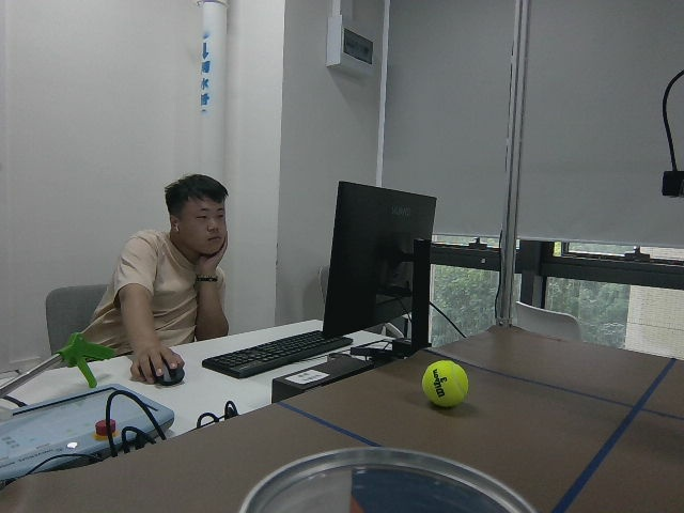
The surface at (x=330, y=33) — depth? Round it. Spell it out.
Answer: Two hundred forty-eight centimetres.
how far the surface at (x=296, y=280) from the surface at (x=81, y=185)
Round it. Spell it out.
Answer: One hundred eight centimetres.
Of the surface at (x=135, y=120) and the surface at (x=79, y=288), which lies nearer to the camera?
Answer: The surface at (x=79, y=288).
what is distance of the surface at (x=296, y=280) to the camera
Round it. Spell it out.
Answer: Two hundred forty-six centimetres.
Give me the depth of the surface at (x=215, y=267). Round it. Spell it out.
Answer: One hundred sixty-one centimetres.
